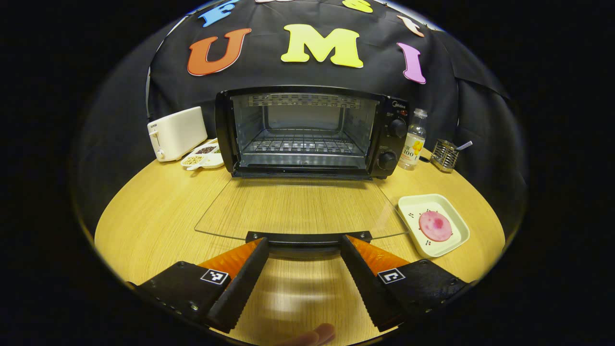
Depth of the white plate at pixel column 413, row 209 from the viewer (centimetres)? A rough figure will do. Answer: 23 centimetres.
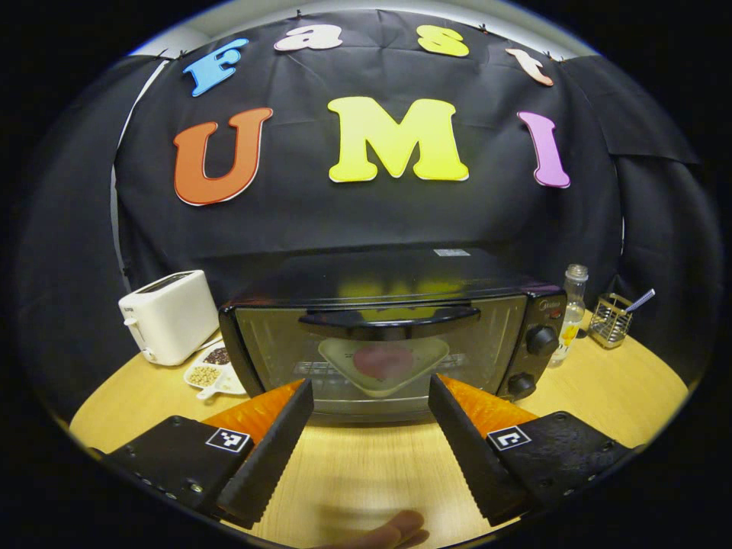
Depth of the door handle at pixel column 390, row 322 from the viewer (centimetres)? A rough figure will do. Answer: 16 centimetres.
